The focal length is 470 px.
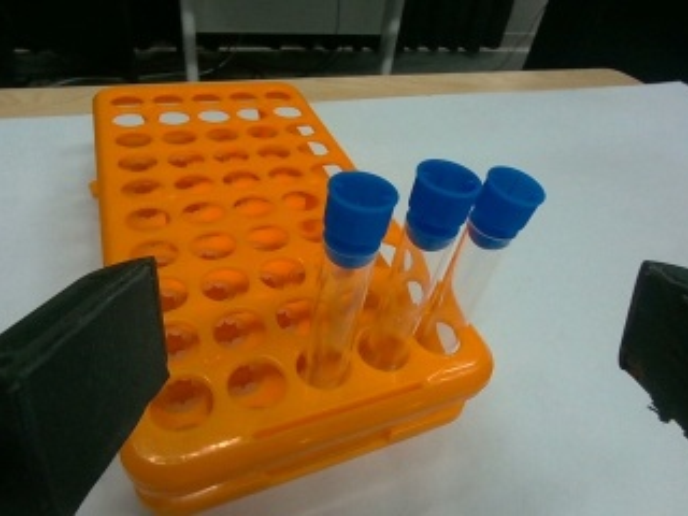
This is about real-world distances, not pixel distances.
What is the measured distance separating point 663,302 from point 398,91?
18.60 inches

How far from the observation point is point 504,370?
22.4 cm

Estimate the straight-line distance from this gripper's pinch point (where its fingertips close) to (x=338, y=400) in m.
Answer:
0.05

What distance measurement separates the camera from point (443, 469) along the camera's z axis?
183mm

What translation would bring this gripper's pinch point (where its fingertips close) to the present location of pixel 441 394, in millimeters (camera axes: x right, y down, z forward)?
(23, 39, 46)

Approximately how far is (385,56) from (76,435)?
1944 mm

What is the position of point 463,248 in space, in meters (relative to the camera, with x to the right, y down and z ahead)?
(0.036, -0.003, 0.140)

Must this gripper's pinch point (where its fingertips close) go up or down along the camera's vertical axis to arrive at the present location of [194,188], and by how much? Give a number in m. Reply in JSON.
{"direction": "up", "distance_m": 0.041}

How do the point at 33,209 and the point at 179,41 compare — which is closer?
the point at 33,209

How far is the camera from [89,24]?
1.47 meters

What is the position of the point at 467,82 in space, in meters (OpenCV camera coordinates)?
(0.147, -0.209, 0.555)

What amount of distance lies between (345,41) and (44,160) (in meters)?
2.13

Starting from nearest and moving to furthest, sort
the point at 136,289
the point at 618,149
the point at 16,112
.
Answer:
the point at 136,289 → the point at 16,112 → the point at 618,149

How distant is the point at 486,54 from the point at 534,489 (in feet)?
8.97

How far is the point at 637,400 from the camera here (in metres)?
0.22

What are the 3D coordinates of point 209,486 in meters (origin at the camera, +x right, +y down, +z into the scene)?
(-0.039, 0.066, 0.135)

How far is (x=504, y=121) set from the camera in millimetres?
441

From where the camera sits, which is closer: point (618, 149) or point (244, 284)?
point (244, 284)

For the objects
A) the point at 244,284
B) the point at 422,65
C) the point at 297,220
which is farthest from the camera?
the point at 422,65

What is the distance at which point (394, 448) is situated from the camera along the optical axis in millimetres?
187

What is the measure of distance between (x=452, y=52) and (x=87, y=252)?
2586 millimetres

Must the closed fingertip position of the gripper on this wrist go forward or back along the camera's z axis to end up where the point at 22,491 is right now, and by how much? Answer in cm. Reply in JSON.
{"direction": "back", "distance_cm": 5.6}

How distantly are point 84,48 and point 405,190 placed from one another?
1.64 meters

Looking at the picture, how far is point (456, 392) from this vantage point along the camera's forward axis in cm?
16.2

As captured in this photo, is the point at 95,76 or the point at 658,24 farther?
the point at 95,76

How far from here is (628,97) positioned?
54.1 centimetres

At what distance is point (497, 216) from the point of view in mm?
124
